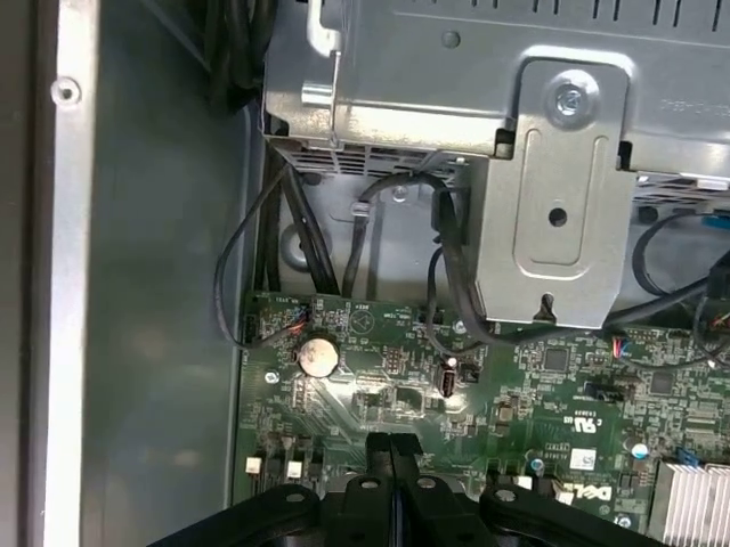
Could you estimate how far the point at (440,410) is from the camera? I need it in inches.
9.5 in

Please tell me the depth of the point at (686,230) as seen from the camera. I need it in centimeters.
24.4 cm

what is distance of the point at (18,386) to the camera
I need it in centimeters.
8.4 cm

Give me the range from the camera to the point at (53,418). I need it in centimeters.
8.6 cm

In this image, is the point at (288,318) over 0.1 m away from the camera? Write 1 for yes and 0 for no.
1

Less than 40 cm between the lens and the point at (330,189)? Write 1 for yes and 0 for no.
1

